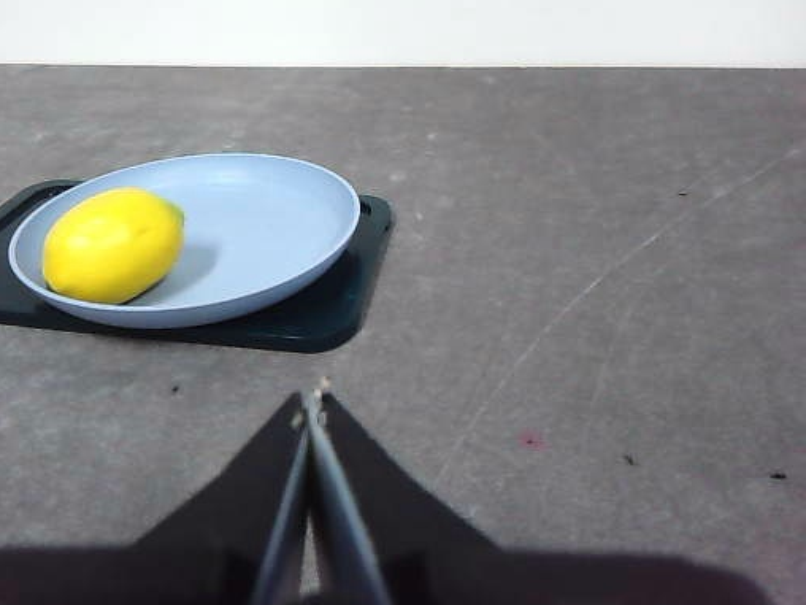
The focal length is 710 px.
the lemon span across	2.6 in
Distance (the plate located at column 272, row 219, the lemon located at column 116, row 242)	4.8 in
